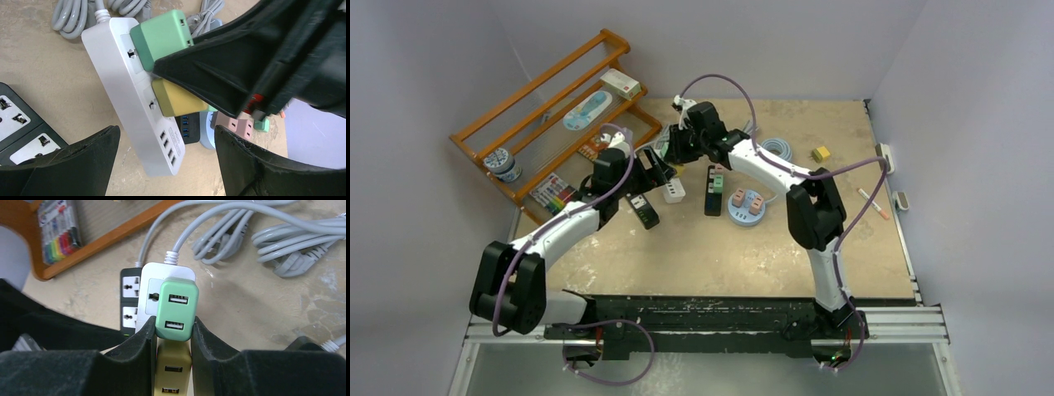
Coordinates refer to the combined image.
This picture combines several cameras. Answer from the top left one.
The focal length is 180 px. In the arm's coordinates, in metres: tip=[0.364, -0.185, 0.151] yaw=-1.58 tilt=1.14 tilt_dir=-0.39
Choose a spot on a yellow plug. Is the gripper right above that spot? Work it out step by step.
Yellow plug: pixel (175, 100)
Where the gripper would land: (154, 129)
Gap right in the picture ≈ 0.015 m
Gap up in the picture ≈ 0.027 m
Picture right, in the arm's axes = (cos(yaw), sin(yaw)) = (cos(-1.58), sin(-1.58)) = (-0.009, -1.000)
Picture up, in the arm's axes = (-sin(yaw), cos(yaw)) = (1.000, -0.009)
Move = gap right * picture right + gap up * picture up = 0.015 * (-0.009, -1.000) + 0.027 * (1.000, -0.009) = (0.027, -0.015) m
Target = tip + move = (0.364, -0.185) + (0.027, -0.015) = (0.391, -0.200) m
Distance to move = sqrt(0.027^2 + (-0.015)^2) = 0.031 m
Lined up (within 0.02 m)? 0.031 >= 0.02, so no
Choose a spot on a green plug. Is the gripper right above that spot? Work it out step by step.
Green plug: pixel (161, 38)
Where the gripper would land: (154, 129)
Gap right in the picture ≈ -0.015 m (measured in the arm's xy plane; from this camera angle, the point appears right of the landing spot)
Gap up in the picture ≈ 0.073 m
Picture right, in the arm's axes = (cos(yaw), sin(yaw)) = (cos(-1.58), sin(-1.58)) = (-0.009, -1.000)
Picture up, in the arm's axes = (-sin(yaw), cos(yaw)) = (1.000, -0.009)
Move = gap right * picture right + gap up * picture up = -0.015 * (-0.009, -1.000) + 0.073 * (1.000, -0.009) = (0.073, 0.014) m
Target = tip + move = (0.364, -0.185) + (0.073, 0.014) = (0.437, -0.171) m
Distance to move = sqrt(0.073^2 + 0.014^2) = 0.074 m
Lined up (within 0.02 m)? 0.074 >= 0.02, so no
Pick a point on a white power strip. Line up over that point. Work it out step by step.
White power strip: pixel (122, 94)
Where the gripper would land: (154, 129)
Gap right in the picture ≈ -0.030 m
Gap up in the picture ≈ 0.030 m
Picture right, in the arm's axes = (cos(yaw), sin(yaw)) = (cos(-1.58), sin(-1.58)) = (-0.009, -1.000)
Picture up, in the arm's axes = (-sin(yaw), cos(yaw)) = (1.000, -0.009)
Move = gap right * picture right + gap up * picture up = -0.030 * (-0.009, -1.000) + 0.030 * (1.000, -0.009) = (0.030, 0.030) m
Target = tip + move = (0.364, -0.185) + (0.030, 0.030) = (0.394, -0.155) m
Distance to move = sqrt(0.030^2 + 0.030^2) = 0.042 m
Lined up before moving (within 0.02 m)? 0.042 >= 0.02, so no
